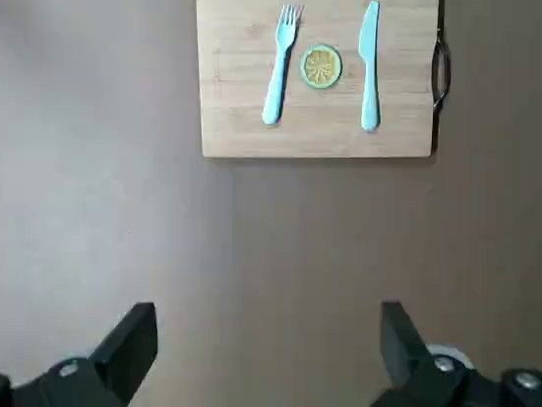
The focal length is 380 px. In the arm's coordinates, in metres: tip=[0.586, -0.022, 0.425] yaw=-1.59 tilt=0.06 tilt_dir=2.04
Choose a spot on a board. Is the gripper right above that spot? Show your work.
Board: pixel (321, 136)
Where the gripper would land: (302, 168)
Offset right in the picture ~ 0.028 m
Offset up in the picture ~ 0.049 m
Picture right, in the arm's axes = (cos(yaw), sin(yaw)) = (cos(-1.59), sin(-1.59)) = (-0.019, -1.000)
Picture up, in the arm's axes = (-sin(yaw), cos(yaw)) = (1.000, -0.019)
Move = offset right * picture right + offset up * picture up = 0.028 * (-0.019, -1.000) + 0.049 * (1.000, -0.019) = (0.048, -0.029) m
Goal = tip + move = (0.586, -0.022) + (0.048, -0.029) = (0.634, -0.051) m
Length of the move = sqrt(0.048**2 + (-0.029)**2) = 0.056 m
Lined up (within 0.02 m)? 0.056 >= 0.02, so no
